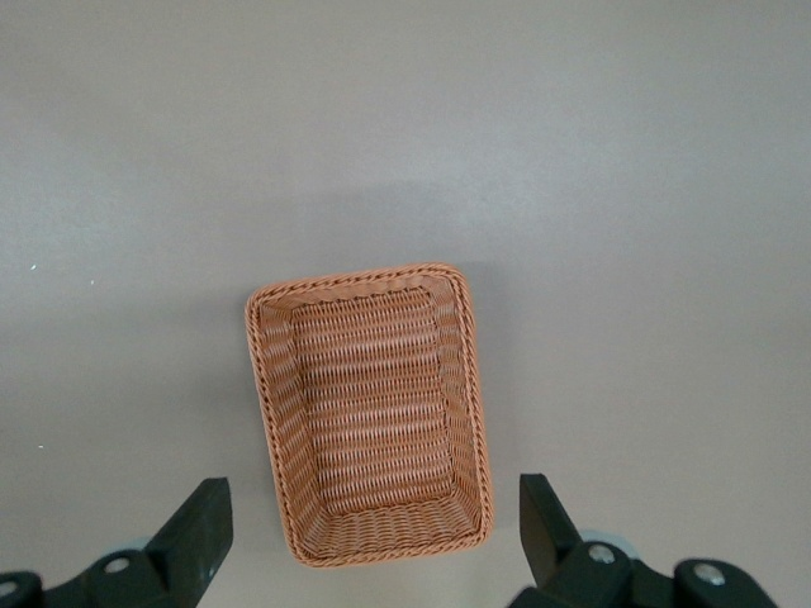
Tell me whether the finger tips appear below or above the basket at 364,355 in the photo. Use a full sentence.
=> In the photo, the finger tips are below the basket at 364,355.
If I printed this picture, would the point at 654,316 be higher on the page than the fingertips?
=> Yes.
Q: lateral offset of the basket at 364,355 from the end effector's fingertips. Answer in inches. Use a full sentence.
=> Laterally, the basket at 364,355 lies away from the gripper tips by 1.5 inches left.
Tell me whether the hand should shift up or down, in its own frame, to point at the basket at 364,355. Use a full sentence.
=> To aim directly at the basket at 364,355, the end effector must shift, in its own frame, down.
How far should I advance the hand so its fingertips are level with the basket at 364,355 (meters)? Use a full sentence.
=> Depth-wise, along the approach, the basket at 364,355 lies in front of the fingers by 0.422 meters.
